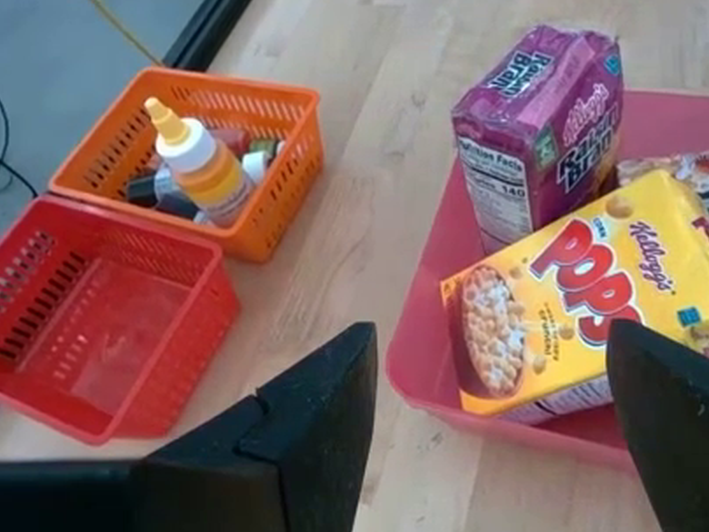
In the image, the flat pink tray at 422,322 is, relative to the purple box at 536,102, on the left.
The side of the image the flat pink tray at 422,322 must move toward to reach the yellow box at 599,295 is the right.
